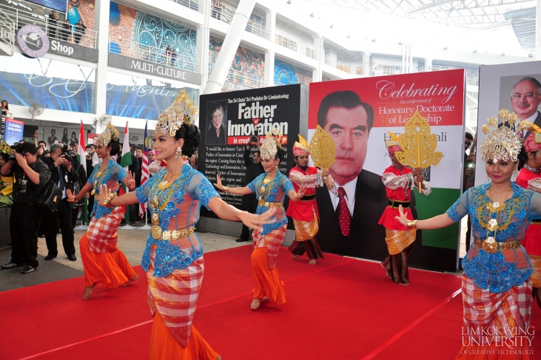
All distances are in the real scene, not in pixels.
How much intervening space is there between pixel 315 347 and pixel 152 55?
14289mm

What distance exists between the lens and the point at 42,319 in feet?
11.4

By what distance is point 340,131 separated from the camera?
6461 millimetres

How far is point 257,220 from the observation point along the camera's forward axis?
1962 millimetres

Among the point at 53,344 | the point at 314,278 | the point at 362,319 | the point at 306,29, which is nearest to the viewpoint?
the point at 53,344

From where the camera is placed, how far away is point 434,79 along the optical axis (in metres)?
5.61

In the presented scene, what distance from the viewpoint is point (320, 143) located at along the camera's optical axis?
203 inches

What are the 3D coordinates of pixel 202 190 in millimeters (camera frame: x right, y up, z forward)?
(-381, -58, 2273)

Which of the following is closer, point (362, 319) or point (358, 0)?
point (362, 319)

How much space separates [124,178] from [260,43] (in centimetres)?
1681

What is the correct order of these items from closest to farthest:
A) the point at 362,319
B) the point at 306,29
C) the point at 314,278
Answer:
the point at 362,319 → the point at 314,278 → the point at 306,29

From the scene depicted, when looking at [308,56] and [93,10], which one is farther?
[308,56]

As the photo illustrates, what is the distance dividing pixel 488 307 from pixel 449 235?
335 cm

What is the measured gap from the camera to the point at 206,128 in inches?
332

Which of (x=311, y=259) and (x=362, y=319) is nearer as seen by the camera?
(x=362, y=319)

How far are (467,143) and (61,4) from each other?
1208 cm

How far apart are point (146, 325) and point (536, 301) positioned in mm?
3905

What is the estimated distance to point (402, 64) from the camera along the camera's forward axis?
25.2 meters

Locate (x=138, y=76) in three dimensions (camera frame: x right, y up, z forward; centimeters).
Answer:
(-460, 362, 1420)

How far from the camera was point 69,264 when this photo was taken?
5.47 metres

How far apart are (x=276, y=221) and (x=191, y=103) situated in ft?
5.77

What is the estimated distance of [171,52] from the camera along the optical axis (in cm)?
1560

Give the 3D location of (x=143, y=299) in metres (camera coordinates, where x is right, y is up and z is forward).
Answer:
(-1.28, -1.20, 4.08)
